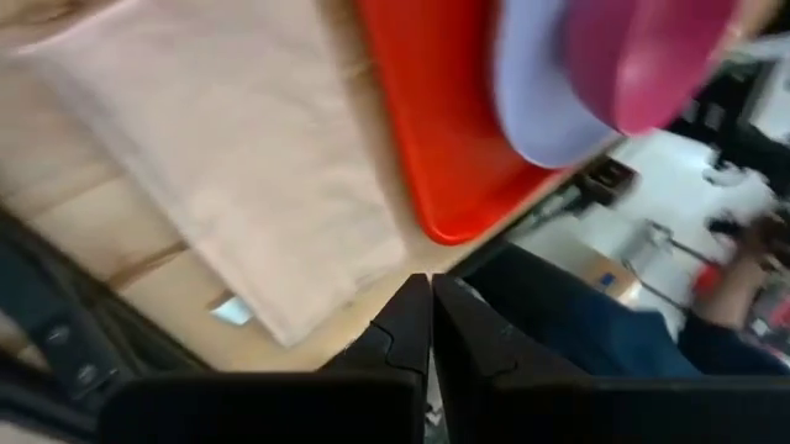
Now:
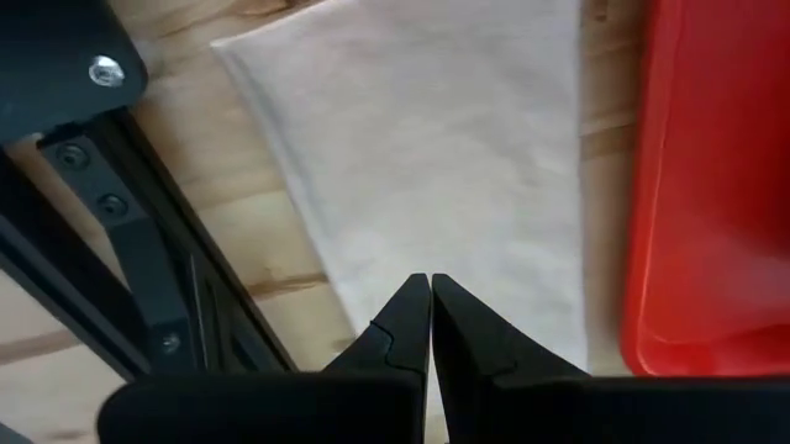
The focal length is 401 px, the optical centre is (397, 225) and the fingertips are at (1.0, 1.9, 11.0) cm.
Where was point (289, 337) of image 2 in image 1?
[164, 314]
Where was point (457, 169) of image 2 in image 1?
[264, 123]
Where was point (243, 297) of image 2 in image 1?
[110, 290]
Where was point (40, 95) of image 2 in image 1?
out of view
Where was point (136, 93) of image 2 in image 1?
out of view
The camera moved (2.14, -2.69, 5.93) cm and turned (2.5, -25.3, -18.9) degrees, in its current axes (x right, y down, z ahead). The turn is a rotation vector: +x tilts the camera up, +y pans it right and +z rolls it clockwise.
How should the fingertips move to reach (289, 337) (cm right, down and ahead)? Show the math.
In image 1: (164, 314)
Lens distortion: small
Without the rotation = (164, 314) rotated by (-2.5, 25.3, 18.9) degrees = (344, 275)
Shift in y = 275 − 337 = -62 px
Pixels from centre = 275 − 225 = 50 px
Depth = (focal length × move down − pixels from centre × move ahead) ÷ shift = (401 × (-2.69) − 50 × 5.93) ÷ (-62) = (-1078.69 − 296.5) ÷ (-62) = -1375.19 ÷ (-62) = 22.2 cm
Right of the camera = (x − centre x) × depth ÷ focal length = (289 − 397) × 22.2 ÷ 401 = -6.0 cm
Down from the camera = (y − centre y) × depth ÷ focal length = (337 − 225) × 22.2 ÷ 401 = 6.2 cm
From the fingertips = (right, down, depth) − fingertips = (-6.0, 6.2, 22.2) − (1.0, 1.9, 11.0) = (-7.0, 4.3, 11.2) cm
Is that point where the fingertips would close? no
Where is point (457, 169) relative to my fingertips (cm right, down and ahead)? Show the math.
In image 1: (264, 123)
Lens distortion: small
Without the rotation = (264, 123) rotated by (-2.5, 25.3, 18.9) degrees = (479, 137)
Shift in y = 137 − 169 = -32 px
Pixels from centre = 137 − 225 = -88 px
Depth = (focal length × move down − pixels from centre × move ahead) ÷ shift = (401 × (-2.69) − (-88) × 5.93) ÷ (-32) = (-1078.69 − (-521.84)) ÷ (-32) = -556.85 ÷ (-32) = 17.4 cm
Right of the camera = (x − centre x) × depth ÷ focal length = (457 − 397) × 17.4 ÷ 401 = 2.6 cm
Down from the camera = (y − centre y) × depth ÷ focal length = (169 − 225) × 17.4 ÷ 401 = -2.4 cm
From the fingertips = (right, down, depth) − fingertips = (2.6, -2.4, 17.4) − (1.0, 1.9, 11.0) = (1.6, -4.3, 6.4) cm
Is that point where the fingertips would close? no
